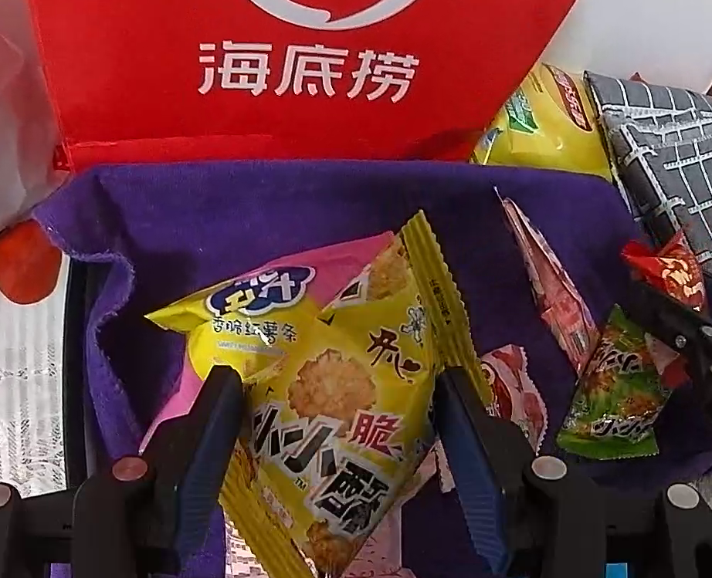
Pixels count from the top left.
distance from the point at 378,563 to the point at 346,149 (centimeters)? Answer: ~18.7 cm
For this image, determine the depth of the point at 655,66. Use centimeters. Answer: ~39.7 cm
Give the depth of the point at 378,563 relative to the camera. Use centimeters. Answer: ~14.2 cm
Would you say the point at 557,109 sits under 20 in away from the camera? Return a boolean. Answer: true
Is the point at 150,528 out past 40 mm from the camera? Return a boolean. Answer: true
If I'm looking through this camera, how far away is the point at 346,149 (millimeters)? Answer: ~232 mm
